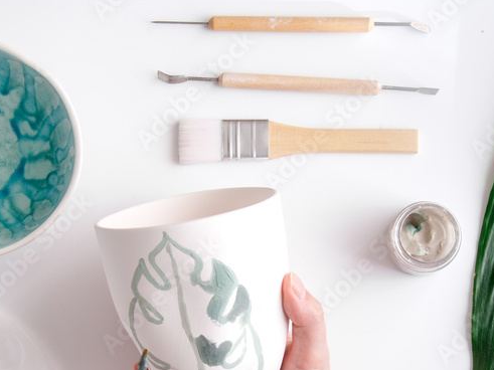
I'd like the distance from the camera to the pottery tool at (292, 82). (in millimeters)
About 446 millimeters.
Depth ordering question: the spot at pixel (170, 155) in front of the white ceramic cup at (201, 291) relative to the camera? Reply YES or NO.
NO.
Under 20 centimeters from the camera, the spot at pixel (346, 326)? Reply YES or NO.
NO.
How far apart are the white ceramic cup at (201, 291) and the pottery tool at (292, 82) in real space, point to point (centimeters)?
About 18.0 centimeters.
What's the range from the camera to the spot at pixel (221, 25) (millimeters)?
About 443 millimeters.
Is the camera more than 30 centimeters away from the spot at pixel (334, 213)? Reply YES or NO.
YES.
